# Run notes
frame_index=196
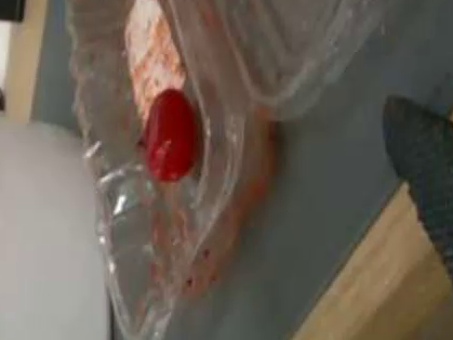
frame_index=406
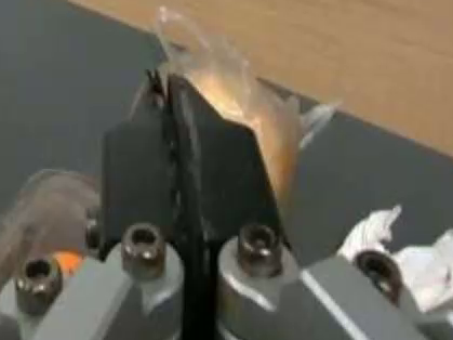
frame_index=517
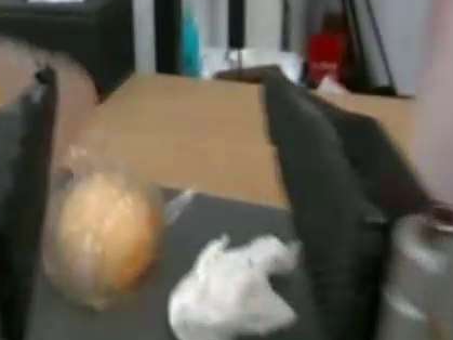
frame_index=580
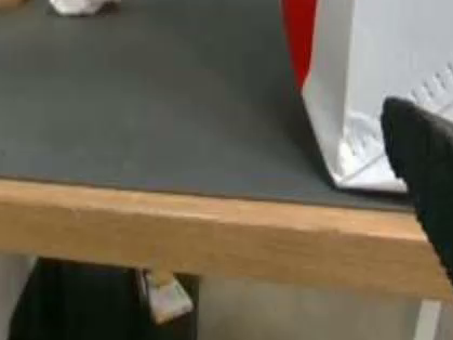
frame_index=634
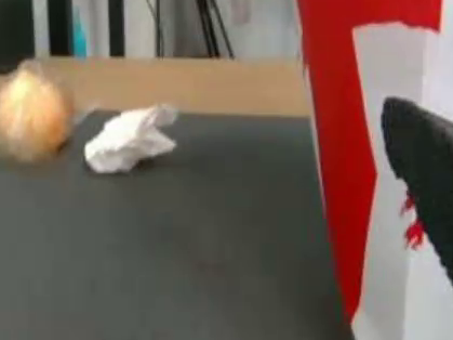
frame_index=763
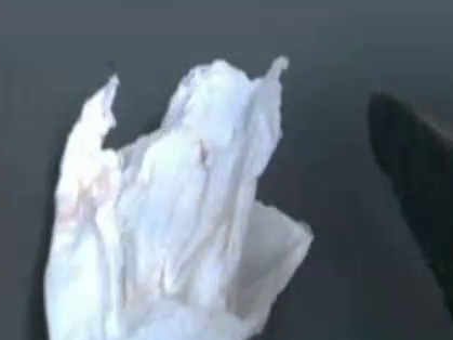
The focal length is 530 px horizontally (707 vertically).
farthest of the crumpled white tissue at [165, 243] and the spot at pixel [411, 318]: the spot at pixel [411, 318]
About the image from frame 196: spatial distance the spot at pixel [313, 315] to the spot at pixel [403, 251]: 37 millimetres
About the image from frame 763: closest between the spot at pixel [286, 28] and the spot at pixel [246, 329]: the spot at pixel [246, 329]
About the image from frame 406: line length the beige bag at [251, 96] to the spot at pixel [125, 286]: 194 millimetres
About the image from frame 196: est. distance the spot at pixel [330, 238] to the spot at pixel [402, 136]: 42 millimetres
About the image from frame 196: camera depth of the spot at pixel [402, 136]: 124 millimetres
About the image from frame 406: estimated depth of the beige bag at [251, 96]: 271 millimetres
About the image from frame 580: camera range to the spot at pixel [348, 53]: 235 millimetres
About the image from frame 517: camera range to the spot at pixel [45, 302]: 381 millimetres
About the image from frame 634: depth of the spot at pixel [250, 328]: 303 millimetres
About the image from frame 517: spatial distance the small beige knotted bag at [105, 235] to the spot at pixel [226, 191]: 172 millimetres
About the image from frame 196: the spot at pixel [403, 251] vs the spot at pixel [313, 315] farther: the spot at pixel [313, 315]
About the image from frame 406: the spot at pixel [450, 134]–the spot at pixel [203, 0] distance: 208 millimetres
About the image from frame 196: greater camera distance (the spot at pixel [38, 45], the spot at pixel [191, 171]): the spot at pixel [38, 45]
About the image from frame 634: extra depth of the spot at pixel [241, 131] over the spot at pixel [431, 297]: 342 millimetres
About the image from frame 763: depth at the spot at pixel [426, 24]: 271 millimetres
